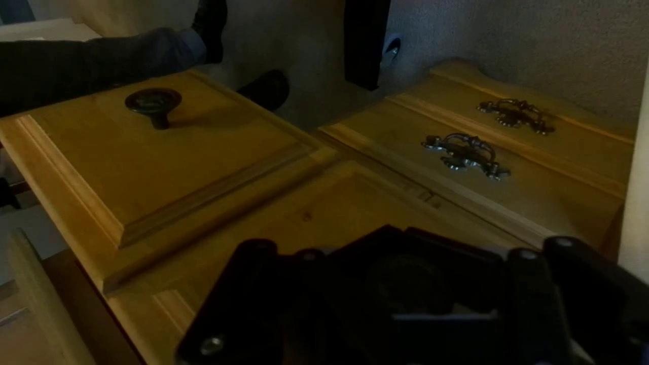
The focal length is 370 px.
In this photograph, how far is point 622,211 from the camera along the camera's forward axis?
0.365 meters

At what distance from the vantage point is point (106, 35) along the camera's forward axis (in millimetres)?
1893

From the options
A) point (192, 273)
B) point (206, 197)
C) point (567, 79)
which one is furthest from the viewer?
point (567, 79)

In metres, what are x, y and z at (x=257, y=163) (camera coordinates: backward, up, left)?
(-0.198, 0.011, 0.037)

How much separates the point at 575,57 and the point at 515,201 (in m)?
0.361

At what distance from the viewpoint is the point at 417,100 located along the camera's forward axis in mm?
550

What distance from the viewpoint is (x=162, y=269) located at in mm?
155

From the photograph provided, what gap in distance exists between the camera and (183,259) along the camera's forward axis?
15.9 cm

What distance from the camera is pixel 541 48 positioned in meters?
0.609

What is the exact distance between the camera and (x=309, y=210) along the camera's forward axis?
18.2cm

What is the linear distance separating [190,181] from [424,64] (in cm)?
67.8

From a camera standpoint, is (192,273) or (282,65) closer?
(192,273)

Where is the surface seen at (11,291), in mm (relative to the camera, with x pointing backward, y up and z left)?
(-289, -82, 245)

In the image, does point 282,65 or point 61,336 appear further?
point 282,65

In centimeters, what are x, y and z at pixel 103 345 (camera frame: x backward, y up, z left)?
(-24.9, -10.7, 14.9)

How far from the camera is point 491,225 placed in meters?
0.344

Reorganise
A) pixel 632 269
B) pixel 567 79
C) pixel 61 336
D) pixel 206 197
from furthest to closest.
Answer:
1. pixel 567 79
2. pixel 632 269
3. pixel 61 336
4. pixel 206 197

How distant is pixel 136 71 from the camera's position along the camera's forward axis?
106.0 centimetres

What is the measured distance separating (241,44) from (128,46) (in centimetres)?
31.7

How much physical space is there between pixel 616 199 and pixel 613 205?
0.011 metres

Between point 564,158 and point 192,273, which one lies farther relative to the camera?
point 564,158

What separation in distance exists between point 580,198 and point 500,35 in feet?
1.253

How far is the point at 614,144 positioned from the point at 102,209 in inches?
21.80
